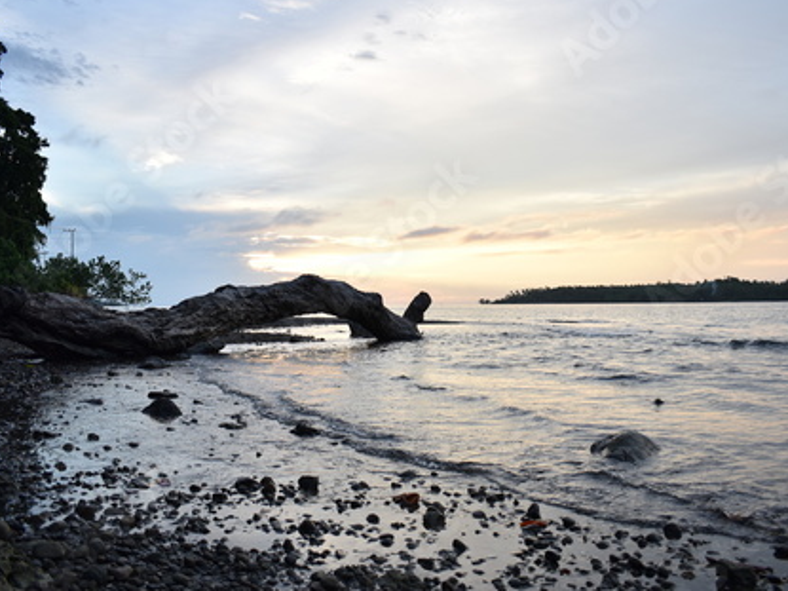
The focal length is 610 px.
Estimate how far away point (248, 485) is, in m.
6.453
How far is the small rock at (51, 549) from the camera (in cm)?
430.1
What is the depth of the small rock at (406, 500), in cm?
605.1
